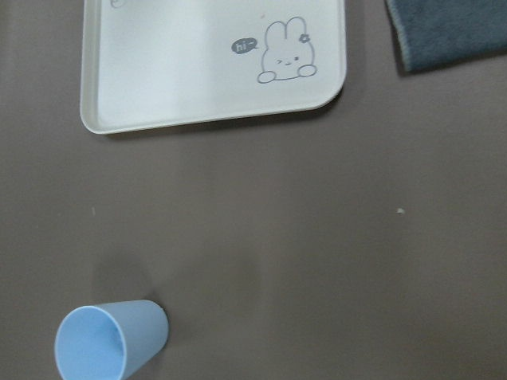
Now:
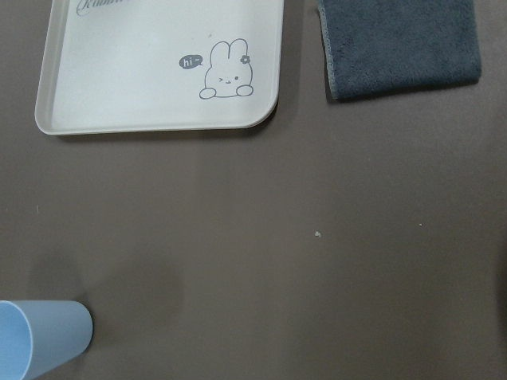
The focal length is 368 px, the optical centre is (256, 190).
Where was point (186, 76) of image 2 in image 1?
[240, 61]
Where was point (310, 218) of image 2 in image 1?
[392, 196]
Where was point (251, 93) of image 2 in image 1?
[315, 73]
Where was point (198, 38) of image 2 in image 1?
[250, 21]
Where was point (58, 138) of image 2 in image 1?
[107, 137]
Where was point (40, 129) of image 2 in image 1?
[88, 129]
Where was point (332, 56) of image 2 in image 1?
[402, 27]
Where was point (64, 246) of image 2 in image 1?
[127, 245]
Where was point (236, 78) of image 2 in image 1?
[296, 58]
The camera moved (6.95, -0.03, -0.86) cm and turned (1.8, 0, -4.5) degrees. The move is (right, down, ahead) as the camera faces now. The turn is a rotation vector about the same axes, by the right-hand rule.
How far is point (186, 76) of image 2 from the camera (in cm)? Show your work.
In image 1: (240, 61)
Lens distortion: small
Corrected for the turn = (240, 61) rotated by (-1.8, 0, 4.5) degrees = (250, 73)
Shift in x = 250 - 186 = 64 px
Pixels from centre = 250 - 256 = -6 px
Depth = (focal length * move right - pixels from centre * move ahead) / shift = (368 * 6.95 - (-6) * (-0.86)) / 64 = (2557.6 - 5.16) / 64 = 2552.44 / 64 = 39.9 cm
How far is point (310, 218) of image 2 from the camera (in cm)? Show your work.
In image 1: (392, 196)
Lens distortion: small
Corrected for the turn = (392, 196) rotated by (-1.8, 0, 4.5) degrees = (391, 218)
Shift in x = 391 - 310 = 81 px
Pixels from centre = 391 - 256 = 135 px
Depth = (focal length * move right - pixels from centre * move ahead) / shift = (368 * 6.95 - 135 * (-0.86)) / 81 = (2557.6 - (-116.1)) / 81 = 2673.7 / 81 = 33.0 cm
